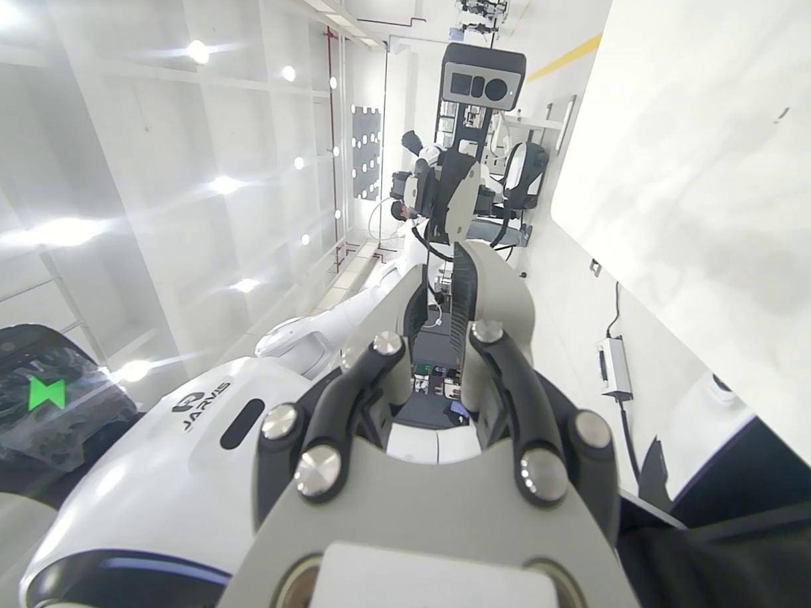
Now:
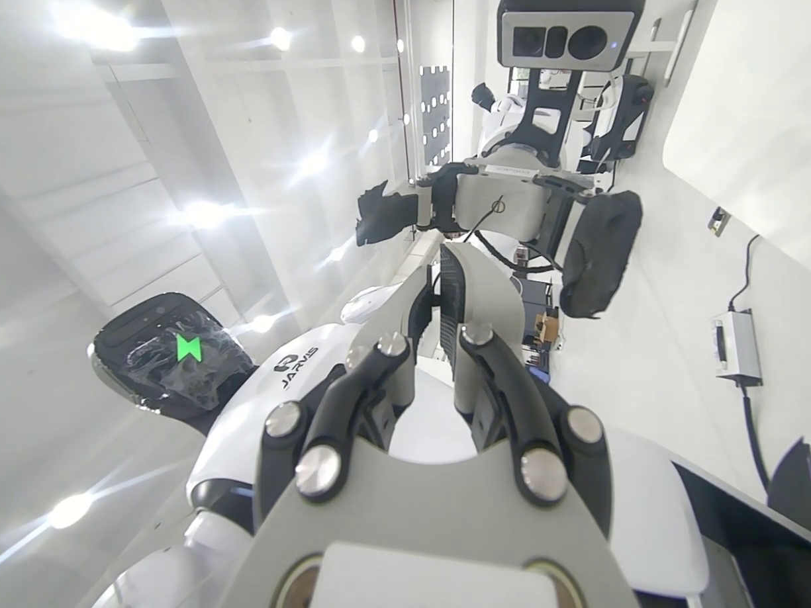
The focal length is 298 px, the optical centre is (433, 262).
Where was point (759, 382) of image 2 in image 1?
[631, 396]
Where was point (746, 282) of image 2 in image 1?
[617, 314]
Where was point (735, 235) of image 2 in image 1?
[607, 277]
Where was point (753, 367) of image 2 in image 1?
[625, 384]
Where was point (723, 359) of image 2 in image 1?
[605, 379]
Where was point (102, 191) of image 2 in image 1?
out of view
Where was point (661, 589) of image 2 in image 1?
hidden
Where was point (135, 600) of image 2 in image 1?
out of view
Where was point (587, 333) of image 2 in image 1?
hidden
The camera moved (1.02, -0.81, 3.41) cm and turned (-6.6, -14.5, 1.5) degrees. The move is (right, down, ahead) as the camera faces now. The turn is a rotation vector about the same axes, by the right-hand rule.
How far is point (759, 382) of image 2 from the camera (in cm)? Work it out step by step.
Match in image 1: (631, 396)
Lens distortion: small
Without the rotation = (631, 396) rotated by (6.6, 14.5, -1.5) degrees = (754, 376)
Disparity in y = 376 - 382 = -6 px, too small to triangulate
Depth ≈ 112.5 cm
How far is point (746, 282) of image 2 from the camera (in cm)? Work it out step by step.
Match in image 1: (617, 314)
Lens distortion: small
Without the rotation = (617, 314) rotated by (6.6, 14.5, -1.5) degrees = (741, 280)
Disparity in x = 741 - 746 = -5 px, too small to triangulate
Depth ≈ 129.5 cm
